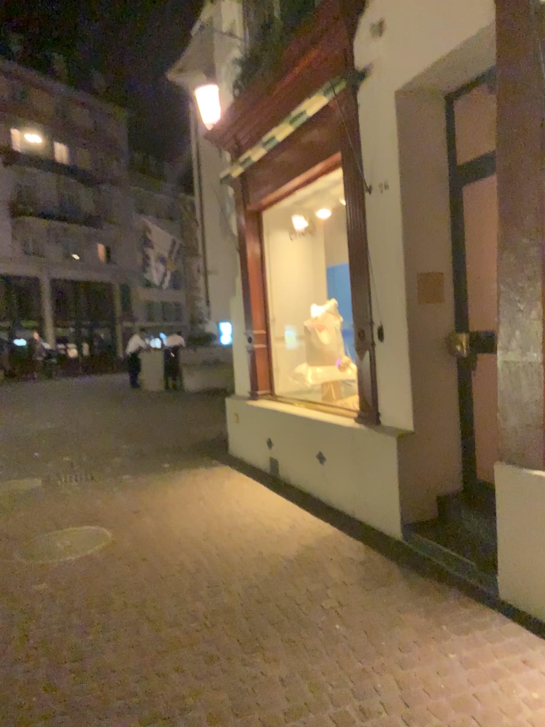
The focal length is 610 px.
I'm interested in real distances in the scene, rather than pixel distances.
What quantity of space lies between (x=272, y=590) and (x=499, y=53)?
306 cm

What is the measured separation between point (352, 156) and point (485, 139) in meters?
0.91

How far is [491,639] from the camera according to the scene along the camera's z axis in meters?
2.74

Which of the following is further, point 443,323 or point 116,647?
point 443,323

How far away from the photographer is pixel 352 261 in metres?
4.50

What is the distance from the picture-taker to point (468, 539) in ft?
12.1

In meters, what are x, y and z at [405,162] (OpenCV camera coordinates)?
(0.87, -1.25, 3.94)

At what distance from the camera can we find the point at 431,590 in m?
3.27

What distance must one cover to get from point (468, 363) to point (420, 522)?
3.60 feet

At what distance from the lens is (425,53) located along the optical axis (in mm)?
3537

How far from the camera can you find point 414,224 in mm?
3967

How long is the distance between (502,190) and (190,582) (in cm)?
281

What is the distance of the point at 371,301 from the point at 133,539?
8.18 ft

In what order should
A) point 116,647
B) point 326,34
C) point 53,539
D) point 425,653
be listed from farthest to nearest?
1. point 53,539
2. point 326,34
3. point 116,647
4. point 425,653

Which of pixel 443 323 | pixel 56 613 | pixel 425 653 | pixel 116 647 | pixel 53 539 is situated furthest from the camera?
pixel 53 539

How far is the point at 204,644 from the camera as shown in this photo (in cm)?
295

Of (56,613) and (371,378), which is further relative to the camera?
(371,378)

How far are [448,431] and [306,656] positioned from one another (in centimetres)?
193

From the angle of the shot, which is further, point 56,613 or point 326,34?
point 326,34

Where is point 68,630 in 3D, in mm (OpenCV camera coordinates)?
(-1077, 1457, 3223)

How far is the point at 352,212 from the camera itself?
4418 millimetres

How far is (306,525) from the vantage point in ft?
14.8

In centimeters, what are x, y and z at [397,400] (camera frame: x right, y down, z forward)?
(84, 30, 404)
